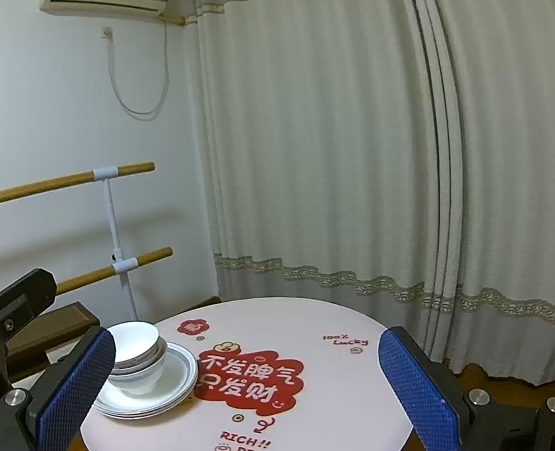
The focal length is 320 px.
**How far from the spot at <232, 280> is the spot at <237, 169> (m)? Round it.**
0.7 m.

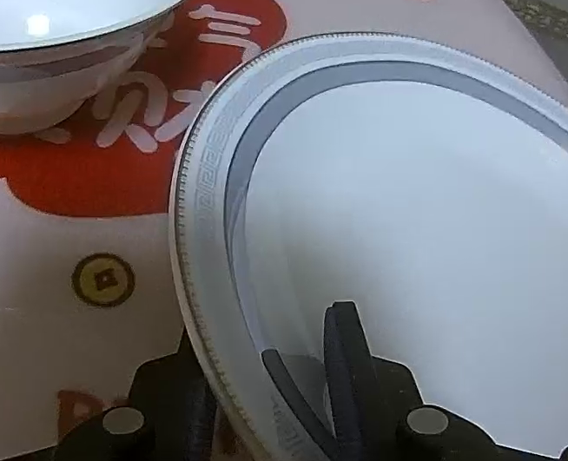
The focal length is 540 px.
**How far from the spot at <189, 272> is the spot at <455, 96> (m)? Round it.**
0.1 m.

